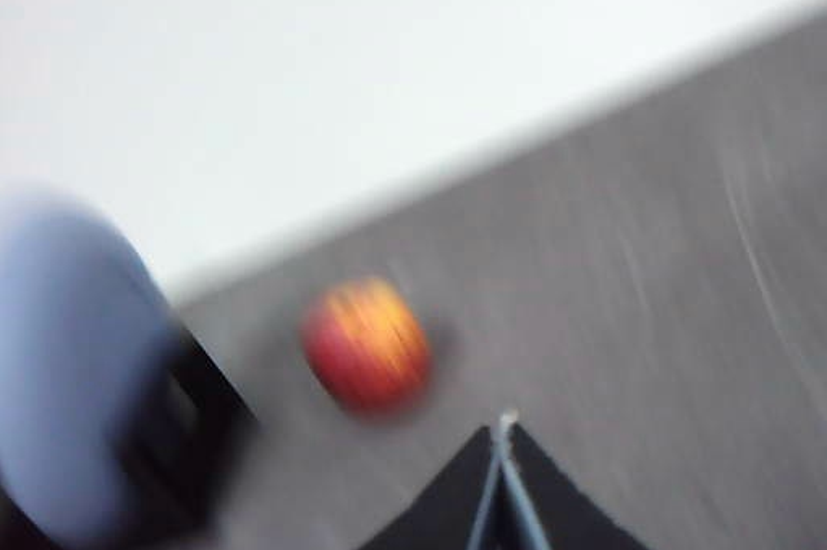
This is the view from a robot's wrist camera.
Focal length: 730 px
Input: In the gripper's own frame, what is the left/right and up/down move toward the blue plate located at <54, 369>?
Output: 22.8 cm to the left, 9.5 cm down
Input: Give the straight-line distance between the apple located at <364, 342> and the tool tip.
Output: ~31.3 cm
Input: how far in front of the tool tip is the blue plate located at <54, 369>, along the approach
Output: ~22.1 cm
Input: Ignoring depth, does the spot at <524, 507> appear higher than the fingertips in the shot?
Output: no
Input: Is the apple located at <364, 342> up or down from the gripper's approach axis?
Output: down
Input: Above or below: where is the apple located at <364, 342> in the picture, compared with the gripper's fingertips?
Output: above
